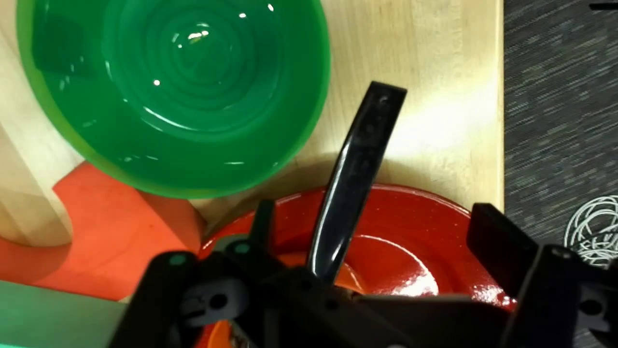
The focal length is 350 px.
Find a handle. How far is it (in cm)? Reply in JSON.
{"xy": [361, 153], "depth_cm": 15.2}
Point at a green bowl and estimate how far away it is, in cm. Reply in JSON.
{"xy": [179, 83], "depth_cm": 18.7}
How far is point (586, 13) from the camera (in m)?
1.21
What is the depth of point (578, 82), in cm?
131.3
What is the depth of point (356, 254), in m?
0.25
